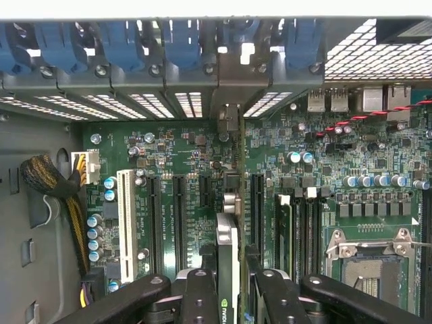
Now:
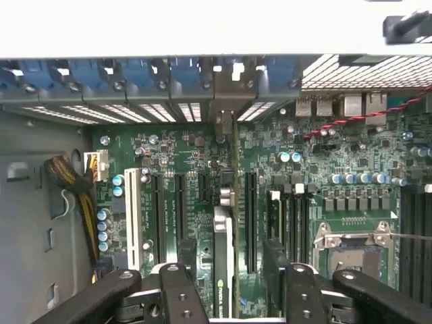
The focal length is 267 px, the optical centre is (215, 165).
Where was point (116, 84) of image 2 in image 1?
[98, 68]
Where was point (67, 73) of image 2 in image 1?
[37, 54]
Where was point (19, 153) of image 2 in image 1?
out of view
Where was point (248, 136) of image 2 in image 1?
[255, 133]
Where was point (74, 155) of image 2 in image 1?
[61, 155]
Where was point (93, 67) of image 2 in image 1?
[67, 45]
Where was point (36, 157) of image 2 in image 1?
[11, 157]
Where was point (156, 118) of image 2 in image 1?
[152, 113]
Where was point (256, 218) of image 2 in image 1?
[263, 224]
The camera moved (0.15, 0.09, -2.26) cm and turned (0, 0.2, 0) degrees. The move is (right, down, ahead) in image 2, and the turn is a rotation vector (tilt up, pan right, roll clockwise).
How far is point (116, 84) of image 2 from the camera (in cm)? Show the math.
Same point in image 1: (98, 68)
Lens distortion: small
With the camera's turn undone = (98, 68) rotated by (0, -0.2, 0) degrees = (97, 68)
Disparity in x = 97 - 116 = -19 px
Pixels from centre = 97 - 215 = -118 px
Depth = (focal length · move right - pixels from centre · move ahead) / disparity = (267 · 0.15 - (-118) · (-2.26)) / (-19) = (40.05 - 266.68) / (-19) = -226.63 / (-19) = 11.9 cm
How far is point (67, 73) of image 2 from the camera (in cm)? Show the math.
Same point in image 1: (37, 54)
Lens distortion: small
With the camera's turn undone = (37, 54) rotated by (0, -0.2, 0) degrees = (36, 54)
Disparity in x = 36 - 67 = -31 px
Pixels from centre = 36 - 215 = -179 px
Depth = (focal length · move right - pixels from centre · move ahead) / disparity = (267 · 0.15 - (-179) · (-2.26)) / (-31) = (40.05 - 404.54) / (-31) = -364.49 / (-31) = 11.8 cm
